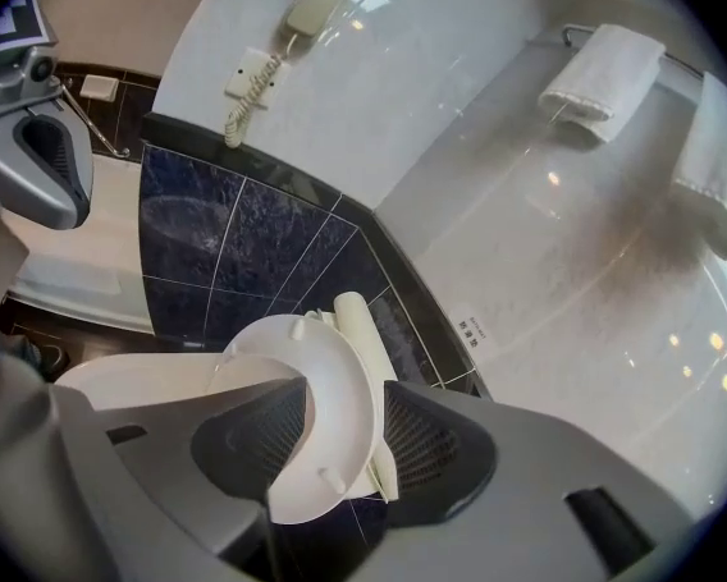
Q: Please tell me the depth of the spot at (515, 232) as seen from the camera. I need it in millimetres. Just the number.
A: 274
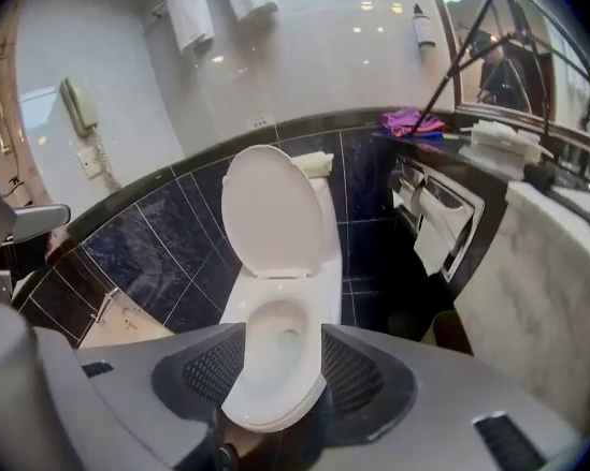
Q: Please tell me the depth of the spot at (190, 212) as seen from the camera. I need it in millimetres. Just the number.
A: 680
